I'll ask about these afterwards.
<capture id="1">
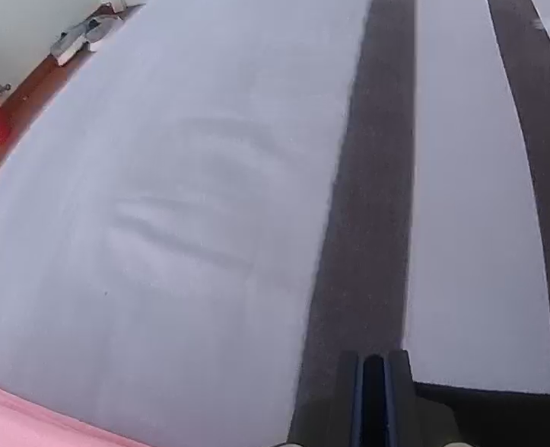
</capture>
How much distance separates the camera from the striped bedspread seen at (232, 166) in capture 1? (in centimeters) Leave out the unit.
26.3
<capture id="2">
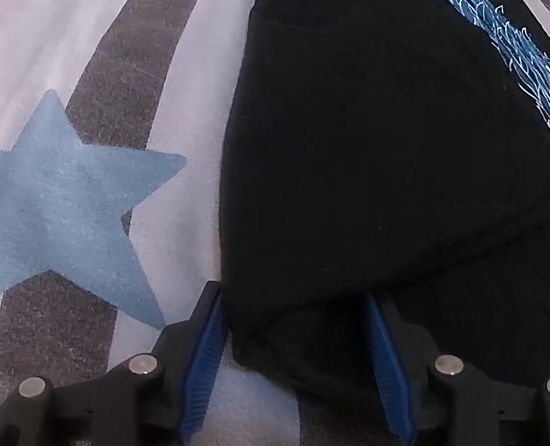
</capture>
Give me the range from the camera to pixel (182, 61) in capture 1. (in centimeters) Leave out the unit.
36.9
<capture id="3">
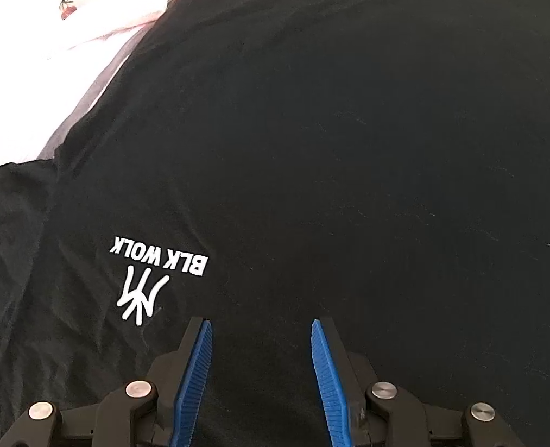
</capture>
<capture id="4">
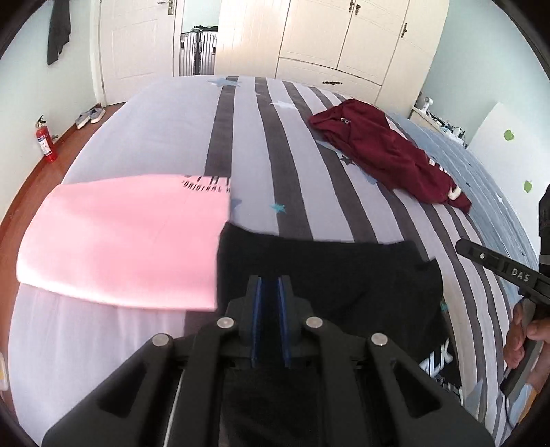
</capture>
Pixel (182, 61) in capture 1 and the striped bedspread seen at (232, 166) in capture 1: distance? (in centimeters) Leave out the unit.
15.7
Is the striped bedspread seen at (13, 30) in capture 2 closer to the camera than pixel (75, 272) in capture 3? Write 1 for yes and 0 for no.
1
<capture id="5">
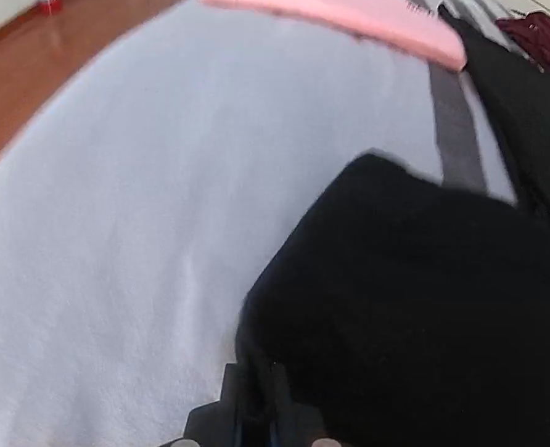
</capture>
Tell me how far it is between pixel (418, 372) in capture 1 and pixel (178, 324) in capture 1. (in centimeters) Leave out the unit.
10.6
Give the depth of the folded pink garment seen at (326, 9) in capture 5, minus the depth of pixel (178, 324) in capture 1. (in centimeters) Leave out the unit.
14.2
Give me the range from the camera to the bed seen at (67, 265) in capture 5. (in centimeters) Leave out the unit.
15.1
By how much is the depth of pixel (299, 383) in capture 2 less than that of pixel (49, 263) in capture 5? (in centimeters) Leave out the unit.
4.8
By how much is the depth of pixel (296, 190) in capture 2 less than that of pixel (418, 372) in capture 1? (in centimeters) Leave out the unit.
3.9
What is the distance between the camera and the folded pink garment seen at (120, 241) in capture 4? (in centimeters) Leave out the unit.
17.5
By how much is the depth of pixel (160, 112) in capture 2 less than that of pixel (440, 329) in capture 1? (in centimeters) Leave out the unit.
3.2
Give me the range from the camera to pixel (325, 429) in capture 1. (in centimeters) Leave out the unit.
8.8
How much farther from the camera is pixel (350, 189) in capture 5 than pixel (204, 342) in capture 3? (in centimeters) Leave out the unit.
7.1
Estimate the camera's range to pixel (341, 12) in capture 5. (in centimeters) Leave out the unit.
34.8
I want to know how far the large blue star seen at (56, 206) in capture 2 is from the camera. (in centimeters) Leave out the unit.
11.4
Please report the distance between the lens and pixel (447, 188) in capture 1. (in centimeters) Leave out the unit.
21.4
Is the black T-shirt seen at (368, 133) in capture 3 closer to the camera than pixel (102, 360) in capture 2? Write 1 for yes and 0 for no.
0
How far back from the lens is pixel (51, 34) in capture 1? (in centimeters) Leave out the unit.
165.3
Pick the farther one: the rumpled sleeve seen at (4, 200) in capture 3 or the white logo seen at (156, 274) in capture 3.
rumpled sleeve
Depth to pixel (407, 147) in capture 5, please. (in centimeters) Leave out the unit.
24.3
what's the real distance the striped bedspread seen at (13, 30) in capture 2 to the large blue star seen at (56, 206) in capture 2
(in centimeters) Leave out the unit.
11.4
